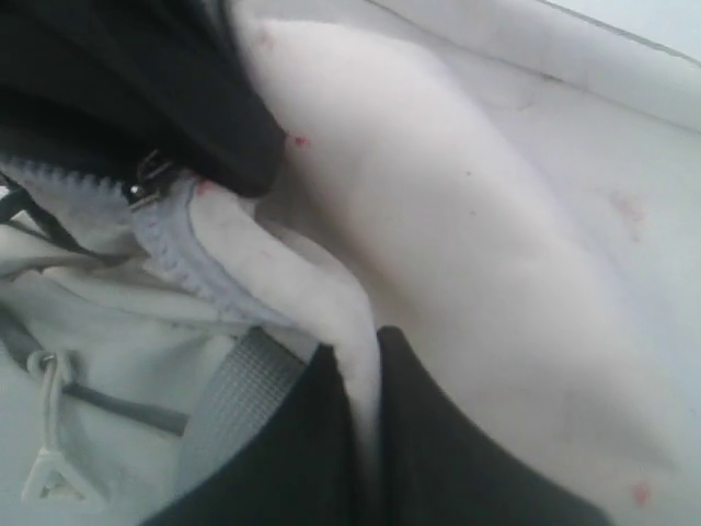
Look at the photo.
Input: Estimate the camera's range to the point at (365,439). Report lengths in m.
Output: Approx. 0.094 metres.
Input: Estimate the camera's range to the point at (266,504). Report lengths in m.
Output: Approx. 0.060 metres.
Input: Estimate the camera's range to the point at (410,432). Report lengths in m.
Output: Approx. 0.078 metres.
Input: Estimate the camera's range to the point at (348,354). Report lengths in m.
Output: Approx. 0.102 metres.
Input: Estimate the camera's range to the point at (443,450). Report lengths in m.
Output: Approx. 0.072 metres.
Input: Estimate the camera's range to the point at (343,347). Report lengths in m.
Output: Approx. 0.104 metres.
